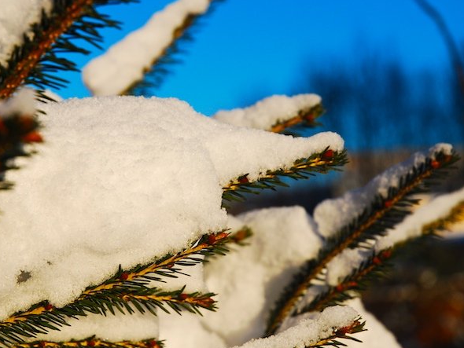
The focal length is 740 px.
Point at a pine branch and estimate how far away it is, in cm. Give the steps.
Position in the image: (363, 228)
Edge pixels: (266, 332), (454, 155)
Span in pixels = √((454 - 266)² + (332 - 155)²) = 258 px
Real span ≈ 13.0 cm
Depth = focal length · real span / span in pixels = 740 · 13.0 / 258 = 37.3 cm
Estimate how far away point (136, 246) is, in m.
0.277
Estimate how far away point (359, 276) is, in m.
0.359
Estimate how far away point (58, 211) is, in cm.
26.9
